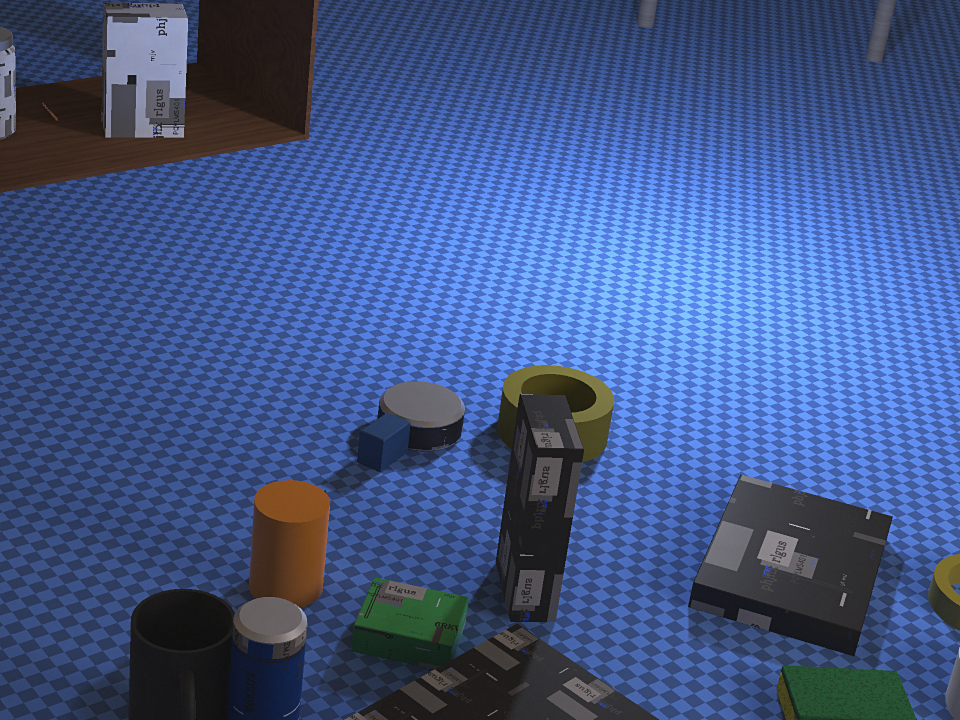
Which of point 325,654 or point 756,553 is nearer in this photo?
point 325,654

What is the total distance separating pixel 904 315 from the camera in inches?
85.38

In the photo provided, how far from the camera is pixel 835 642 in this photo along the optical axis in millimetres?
1570

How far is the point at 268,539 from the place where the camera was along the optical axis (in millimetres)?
1509

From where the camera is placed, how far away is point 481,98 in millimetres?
2637

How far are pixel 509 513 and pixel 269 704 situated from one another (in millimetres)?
333

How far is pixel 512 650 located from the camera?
1.443m

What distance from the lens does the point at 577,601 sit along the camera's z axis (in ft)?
5.232

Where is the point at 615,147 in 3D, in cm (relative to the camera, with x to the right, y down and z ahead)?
(18.8, -29.5, 253.1)

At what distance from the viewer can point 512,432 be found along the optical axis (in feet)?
5.892

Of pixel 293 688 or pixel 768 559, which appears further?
pixel 768 559

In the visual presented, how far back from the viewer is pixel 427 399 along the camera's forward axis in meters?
1.800

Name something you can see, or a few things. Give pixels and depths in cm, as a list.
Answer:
- box [792, 564]: 163.3 cm

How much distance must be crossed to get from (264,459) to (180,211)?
554mm

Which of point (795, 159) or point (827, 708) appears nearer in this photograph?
point (827, 708)

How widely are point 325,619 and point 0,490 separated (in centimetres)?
33.7

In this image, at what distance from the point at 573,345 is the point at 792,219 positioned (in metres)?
0.510

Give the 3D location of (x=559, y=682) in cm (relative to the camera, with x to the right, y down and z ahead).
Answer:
(6.2, 25.0, 141.5)
